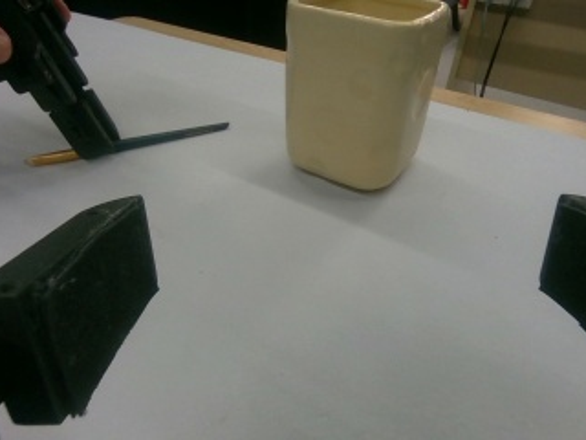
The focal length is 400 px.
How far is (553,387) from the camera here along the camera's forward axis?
161 millimetres

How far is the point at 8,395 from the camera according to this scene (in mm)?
61

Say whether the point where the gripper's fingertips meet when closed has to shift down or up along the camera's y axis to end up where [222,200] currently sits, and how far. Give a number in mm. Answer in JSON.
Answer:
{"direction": "up", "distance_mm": 21}

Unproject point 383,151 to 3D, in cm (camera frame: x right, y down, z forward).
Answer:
(5.8, -4.3, 24.8)

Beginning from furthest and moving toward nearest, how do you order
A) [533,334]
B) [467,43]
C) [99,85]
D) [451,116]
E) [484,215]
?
[467,43] > [99,85] > [451,116] > [484,215] > [533,334]

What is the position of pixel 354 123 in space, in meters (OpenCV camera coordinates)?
(0.038, -0.058, 0.239)

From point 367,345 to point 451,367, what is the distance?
38mm

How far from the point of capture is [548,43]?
4.012ft

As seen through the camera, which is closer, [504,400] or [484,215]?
[504,400]

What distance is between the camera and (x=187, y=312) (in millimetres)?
195

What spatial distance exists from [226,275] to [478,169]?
0.211 m

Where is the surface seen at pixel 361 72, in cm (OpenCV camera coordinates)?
(3.9, -8.2, 21.9)

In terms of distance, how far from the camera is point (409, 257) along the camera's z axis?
224 millimetres

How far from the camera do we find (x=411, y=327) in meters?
0.187

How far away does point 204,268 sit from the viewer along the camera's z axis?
0.218m

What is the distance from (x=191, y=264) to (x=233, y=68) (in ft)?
1.033

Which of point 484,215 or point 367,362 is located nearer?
point 367,362

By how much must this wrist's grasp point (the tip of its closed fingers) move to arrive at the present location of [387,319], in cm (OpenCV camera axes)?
(3.0, 4.0, 7.9)

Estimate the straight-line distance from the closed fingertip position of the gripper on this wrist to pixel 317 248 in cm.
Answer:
11.9

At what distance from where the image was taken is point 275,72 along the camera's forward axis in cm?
45.7

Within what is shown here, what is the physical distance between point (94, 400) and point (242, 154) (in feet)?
0.649

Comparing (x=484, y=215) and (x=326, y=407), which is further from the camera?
(x=484, y=215)

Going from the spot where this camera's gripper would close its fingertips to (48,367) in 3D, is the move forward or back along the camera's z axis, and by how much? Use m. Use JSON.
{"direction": "back", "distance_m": 0.051}

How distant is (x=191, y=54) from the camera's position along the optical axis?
1.643 ft

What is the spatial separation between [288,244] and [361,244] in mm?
43

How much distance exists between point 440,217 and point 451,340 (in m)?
0.095

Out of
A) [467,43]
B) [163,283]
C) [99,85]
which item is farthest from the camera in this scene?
[467,43]
